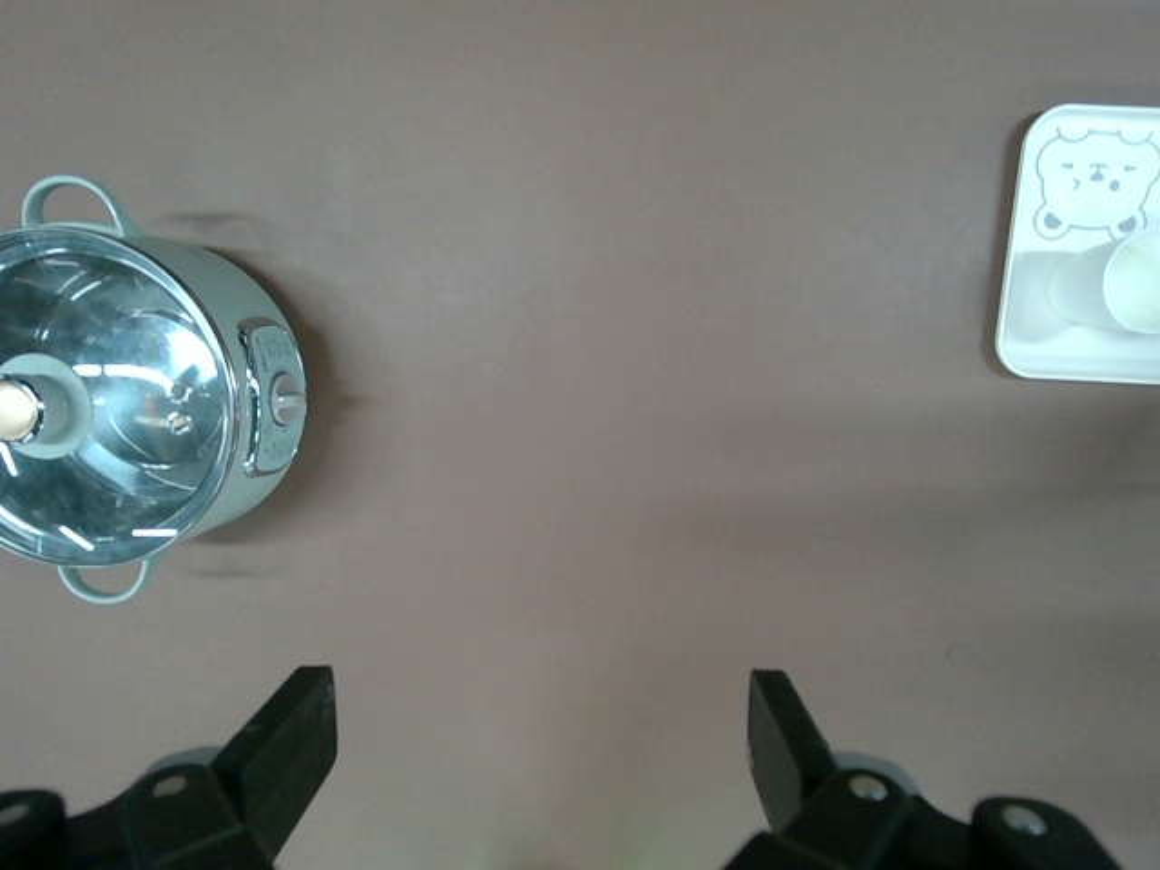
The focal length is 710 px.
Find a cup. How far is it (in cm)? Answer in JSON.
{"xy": [1106, 289], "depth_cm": 51.5}
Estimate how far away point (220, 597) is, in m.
0.657
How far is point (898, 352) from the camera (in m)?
0.607
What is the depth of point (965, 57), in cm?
57.0
